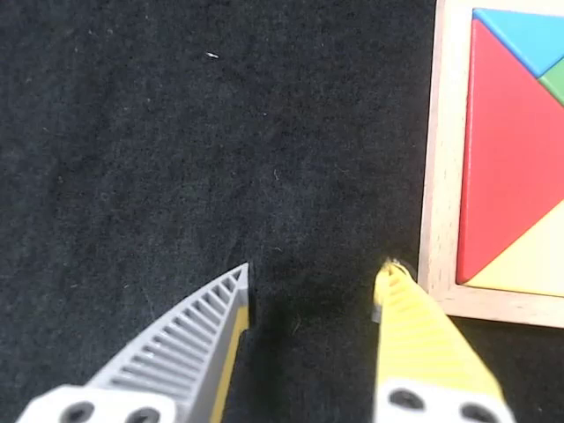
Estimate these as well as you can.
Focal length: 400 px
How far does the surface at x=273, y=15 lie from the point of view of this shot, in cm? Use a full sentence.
Measured from the camera, the surface at x=273, y=15 is 15.5 cm away.
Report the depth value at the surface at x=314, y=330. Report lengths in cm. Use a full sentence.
From where the picture was taken, the surface at x=314, y=330 is about 13.9 cm away.
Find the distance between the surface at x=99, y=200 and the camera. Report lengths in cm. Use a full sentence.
The estimated depth of the surface at x=99, y=200 from the camera is 14.4 cm.
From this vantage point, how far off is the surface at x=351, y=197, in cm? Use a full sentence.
As far as I can tell, the surface at x=351, y=197 is 14.4 cm from the camera.
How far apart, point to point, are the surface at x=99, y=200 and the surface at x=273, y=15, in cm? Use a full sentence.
The actual distance between the surface at x=99, y=200 and the surface at x=273, y=15 is close to 9.6 cm.
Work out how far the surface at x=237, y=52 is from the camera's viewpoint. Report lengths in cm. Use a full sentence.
The estimated depth of the surface at x=237, y=52 from the camera is 15.2 cm.
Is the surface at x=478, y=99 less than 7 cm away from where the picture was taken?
No.
